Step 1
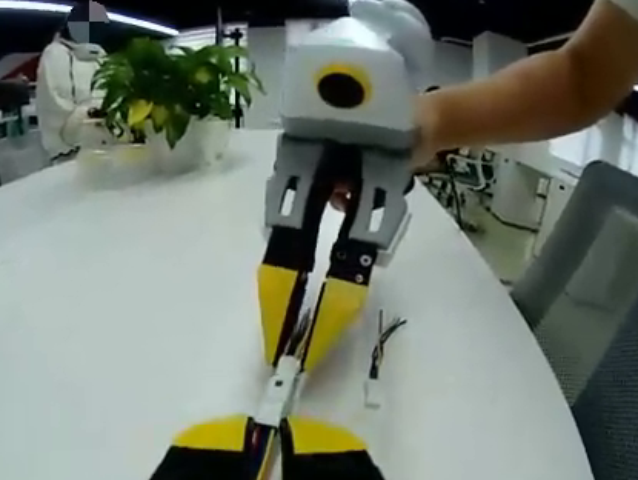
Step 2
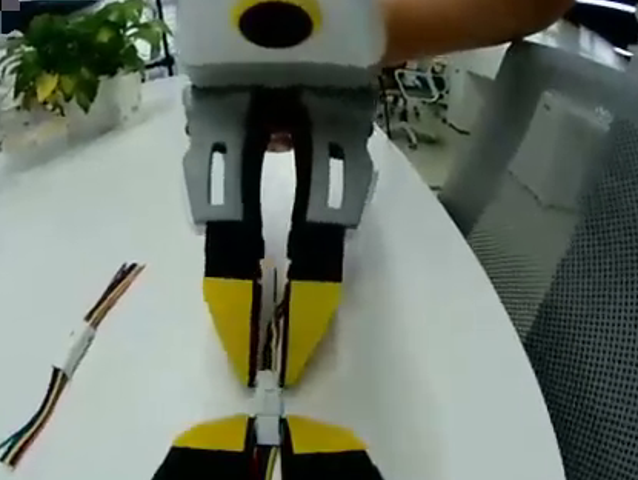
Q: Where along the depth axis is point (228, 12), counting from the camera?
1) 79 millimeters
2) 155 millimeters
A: 1
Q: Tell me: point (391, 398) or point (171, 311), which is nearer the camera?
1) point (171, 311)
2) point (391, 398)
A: 2
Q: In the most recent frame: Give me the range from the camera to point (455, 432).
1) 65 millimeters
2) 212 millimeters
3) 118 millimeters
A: 3
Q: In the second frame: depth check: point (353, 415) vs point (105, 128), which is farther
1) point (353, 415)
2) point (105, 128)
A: 2
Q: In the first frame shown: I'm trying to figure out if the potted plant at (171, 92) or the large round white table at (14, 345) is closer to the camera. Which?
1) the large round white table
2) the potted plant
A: 1
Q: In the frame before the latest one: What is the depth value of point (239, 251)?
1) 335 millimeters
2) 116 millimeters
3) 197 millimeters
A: 1
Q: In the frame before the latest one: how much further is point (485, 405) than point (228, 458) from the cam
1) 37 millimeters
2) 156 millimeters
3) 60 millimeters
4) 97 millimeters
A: 4
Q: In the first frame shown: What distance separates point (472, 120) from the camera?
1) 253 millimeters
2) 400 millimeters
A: 1
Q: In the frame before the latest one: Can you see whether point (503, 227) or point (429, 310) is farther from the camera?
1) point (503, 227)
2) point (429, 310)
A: 1
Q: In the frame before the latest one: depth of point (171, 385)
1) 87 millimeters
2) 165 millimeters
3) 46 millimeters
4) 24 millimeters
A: 2
